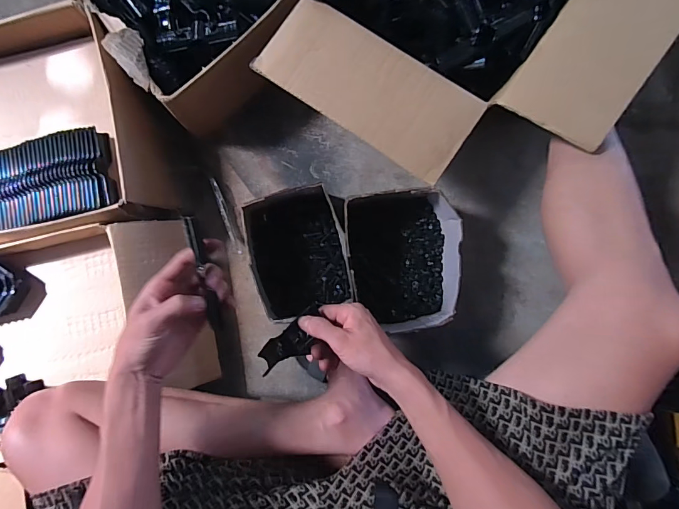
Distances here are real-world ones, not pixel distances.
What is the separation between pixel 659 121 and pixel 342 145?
1.701ft

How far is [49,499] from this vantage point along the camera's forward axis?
1.345 ft

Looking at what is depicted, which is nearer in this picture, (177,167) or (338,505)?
(338,505)

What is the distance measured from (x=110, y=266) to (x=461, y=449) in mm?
538

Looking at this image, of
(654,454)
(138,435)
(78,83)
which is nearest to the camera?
(138,435)

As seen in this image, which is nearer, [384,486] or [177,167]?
[384,486]

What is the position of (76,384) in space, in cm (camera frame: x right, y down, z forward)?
(-33.4, 16.4, 47.2)

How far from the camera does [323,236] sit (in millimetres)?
670

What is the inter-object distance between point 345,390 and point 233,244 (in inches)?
12.14

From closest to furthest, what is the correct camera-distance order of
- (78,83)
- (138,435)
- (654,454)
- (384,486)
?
(138,435) < (384,486) < (654,454) < (78,83)

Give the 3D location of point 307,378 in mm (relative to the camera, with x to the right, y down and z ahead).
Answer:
(-56, 209, 669)

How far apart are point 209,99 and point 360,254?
345mm

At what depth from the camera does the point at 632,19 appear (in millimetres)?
544

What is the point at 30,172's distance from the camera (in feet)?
1.841

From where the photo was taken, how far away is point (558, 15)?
0.573 meters

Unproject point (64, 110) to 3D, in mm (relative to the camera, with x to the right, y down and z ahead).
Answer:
(-443, -233, 599)

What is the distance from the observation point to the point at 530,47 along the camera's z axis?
0.574 m

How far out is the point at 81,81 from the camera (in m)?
0.601

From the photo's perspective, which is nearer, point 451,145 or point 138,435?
point 138,435

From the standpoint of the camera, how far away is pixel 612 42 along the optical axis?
54.6 centimetres

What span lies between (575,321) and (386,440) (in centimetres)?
25.4

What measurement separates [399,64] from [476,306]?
402 mm

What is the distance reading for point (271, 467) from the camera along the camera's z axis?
0.506 m
